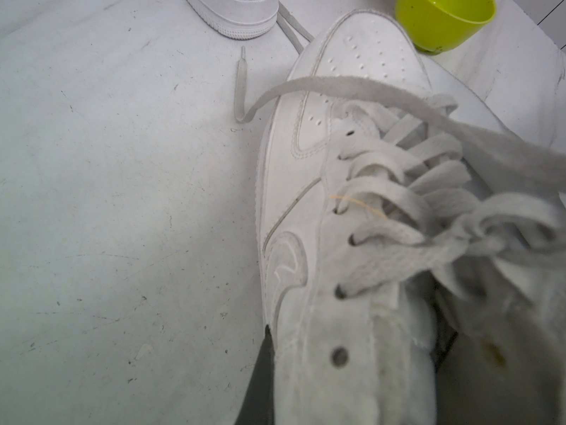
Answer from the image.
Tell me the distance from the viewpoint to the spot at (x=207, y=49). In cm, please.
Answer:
22.0 centimeters
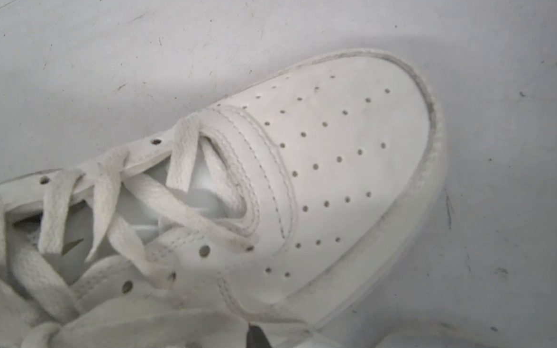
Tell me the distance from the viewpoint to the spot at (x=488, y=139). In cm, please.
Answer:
17.4 centimeters
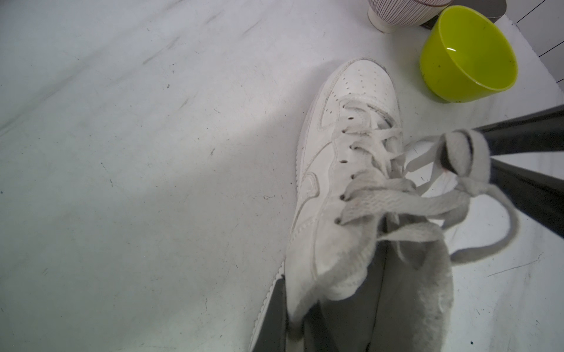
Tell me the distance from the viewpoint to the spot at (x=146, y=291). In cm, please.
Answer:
13.8 centimeters
